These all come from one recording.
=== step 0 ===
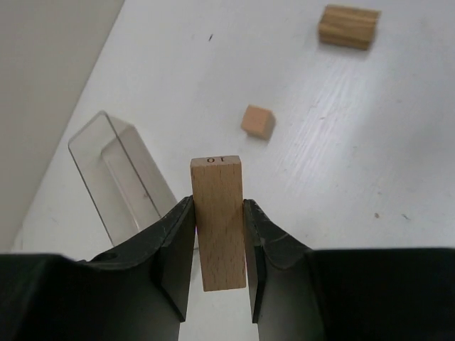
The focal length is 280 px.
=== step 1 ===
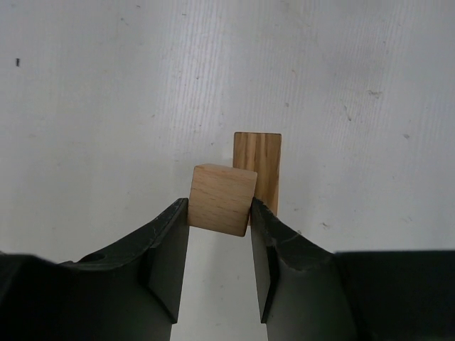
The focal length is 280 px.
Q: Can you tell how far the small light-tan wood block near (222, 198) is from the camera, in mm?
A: About 132mm from the camera.
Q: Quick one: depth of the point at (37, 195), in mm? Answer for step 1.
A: Approximately 281mm.
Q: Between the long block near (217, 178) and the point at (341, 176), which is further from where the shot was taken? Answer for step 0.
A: It's the point at (341, 176).
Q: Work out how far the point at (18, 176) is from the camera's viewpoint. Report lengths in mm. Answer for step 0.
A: Around 444mm.
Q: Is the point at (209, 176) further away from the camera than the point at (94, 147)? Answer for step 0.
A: No.
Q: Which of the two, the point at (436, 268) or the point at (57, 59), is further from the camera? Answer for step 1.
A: That's the point at (57, 59).
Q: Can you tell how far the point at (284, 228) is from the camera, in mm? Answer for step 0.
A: 335mm.
